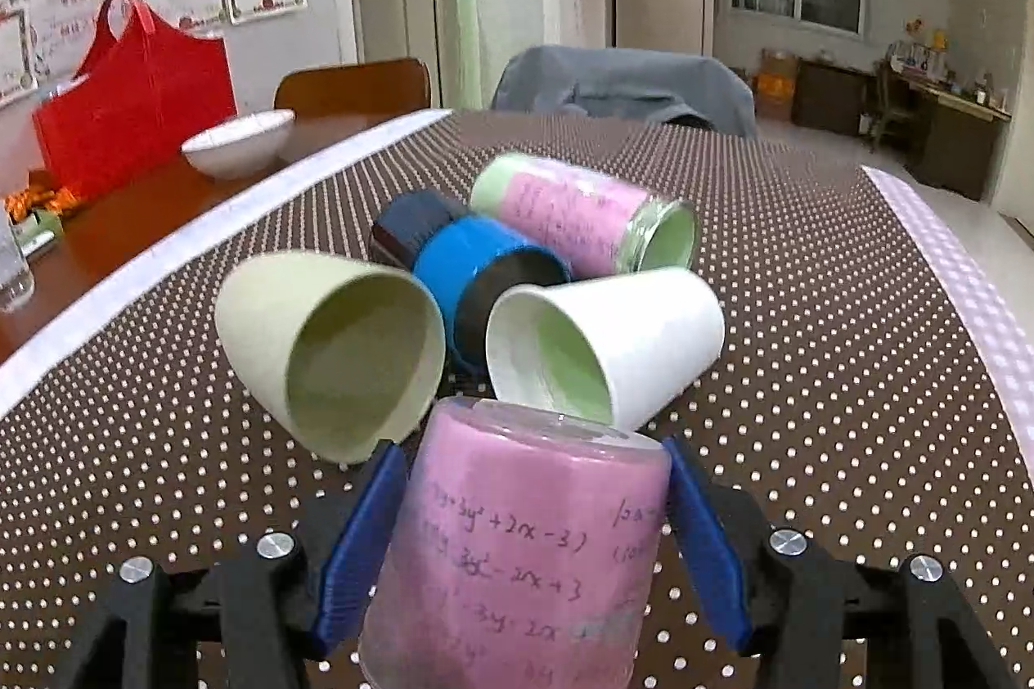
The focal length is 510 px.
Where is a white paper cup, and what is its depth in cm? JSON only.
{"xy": [603, 349], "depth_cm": 16.3}
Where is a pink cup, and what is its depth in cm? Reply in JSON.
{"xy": [503, 623], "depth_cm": 8.4}
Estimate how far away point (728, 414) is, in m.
0.22
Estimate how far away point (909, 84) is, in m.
2.80
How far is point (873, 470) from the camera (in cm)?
18.2
